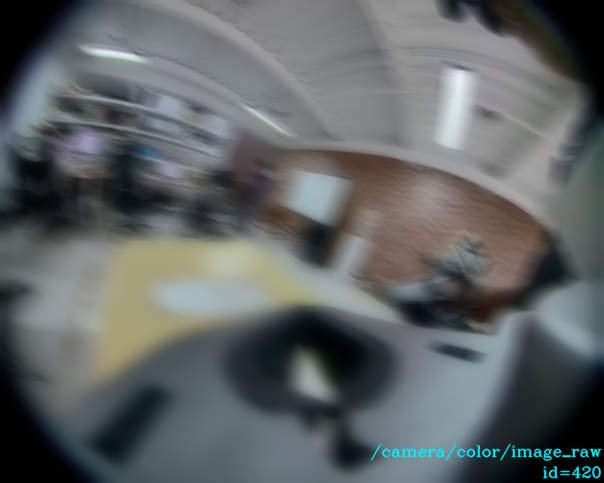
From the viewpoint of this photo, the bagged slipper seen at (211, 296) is 0.30 m away.
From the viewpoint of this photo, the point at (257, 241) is 2.79 m away.
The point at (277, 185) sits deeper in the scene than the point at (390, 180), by 1.73 m.
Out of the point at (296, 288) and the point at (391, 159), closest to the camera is the point at (296, 288).
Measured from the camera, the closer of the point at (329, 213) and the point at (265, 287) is the point at (265, 287).
